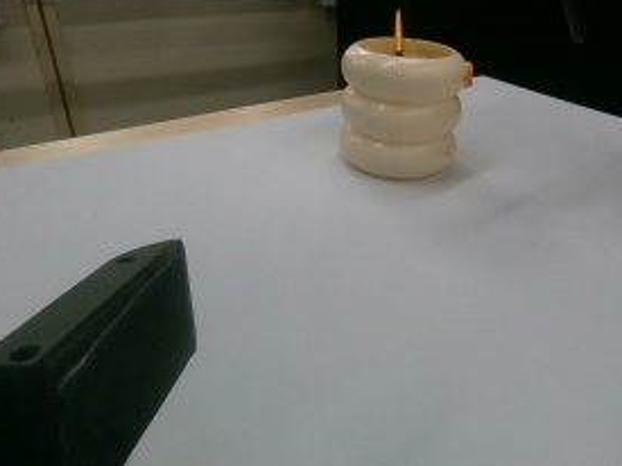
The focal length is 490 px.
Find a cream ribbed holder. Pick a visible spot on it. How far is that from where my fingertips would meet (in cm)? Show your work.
Where the fingertips would meet: at (420, 257), depth ≈ 11.4 cm
Cream ribbed holder: at (399, 98), depth ≈ 37.1 cm
Ahead = object depth − fingertip depth = 37.1 − 11.4 = 25.7 cm
Right of the fingertips ≈ 0.6 cm
Down from the fingertips ≈ -10.3 cm
Straight-line distance = √(ahead² + right² + down²) = √(25.7² + 0.6² + (-10.3)²) = 27.7 cm
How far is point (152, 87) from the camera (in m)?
1.496
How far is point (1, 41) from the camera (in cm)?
118.8
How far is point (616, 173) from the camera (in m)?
0.461
